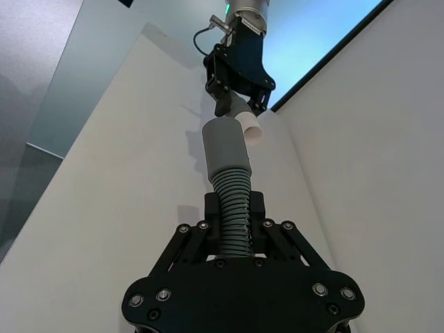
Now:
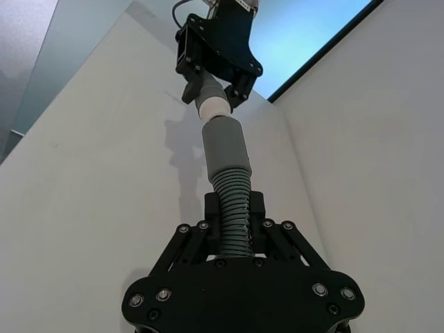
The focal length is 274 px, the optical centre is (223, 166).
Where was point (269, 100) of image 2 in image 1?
[272, 109]
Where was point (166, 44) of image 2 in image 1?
[179, 60]
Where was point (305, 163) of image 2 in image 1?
[309, 167]
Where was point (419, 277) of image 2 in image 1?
[420, 268]
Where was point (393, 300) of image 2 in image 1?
[397, 290]
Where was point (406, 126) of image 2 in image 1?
[402, 130]
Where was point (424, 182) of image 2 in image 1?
[421, 181]
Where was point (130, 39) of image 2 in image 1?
[148, 58]
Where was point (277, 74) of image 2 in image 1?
[279, 84]
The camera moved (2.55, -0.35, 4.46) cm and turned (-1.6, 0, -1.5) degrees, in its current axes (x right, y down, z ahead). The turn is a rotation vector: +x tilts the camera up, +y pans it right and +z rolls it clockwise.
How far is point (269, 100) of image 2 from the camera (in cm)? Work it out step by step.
Match in image 1: (272, 109)
Lens distortion: small
Without the rotation = (272, 109) rotated by (1.6, 0, 1.5) degrees = (274, 102)
Disparity in x = 274 - 269 = 5 px, too small to triangulate
Depth ≈ 103.8 cm
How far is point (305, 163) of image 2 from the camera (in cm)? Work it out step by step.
Match in image 1: (309, 167)
Lens distortion: small
Without the rotation = (309, 167) rotated by (1.6, 0, 1.5) degrees = (309, 162)
Disparity in x = 309 - 305 = 4 px, too small to triangulate
Depth ≈ 75.4 cm
